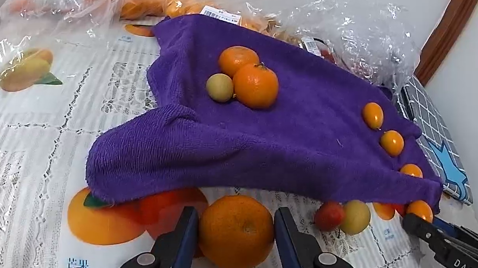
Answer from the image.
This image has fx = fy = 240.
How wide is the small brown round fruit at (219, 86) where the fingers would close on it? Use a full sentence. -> Side to side, the width of the small brown round fruit at (219, 86) is about 23 mm.
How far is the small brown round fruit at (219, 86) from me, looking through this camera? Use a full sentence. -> The small brown round fruit at (219, 86) sits 197 mm from the camera.
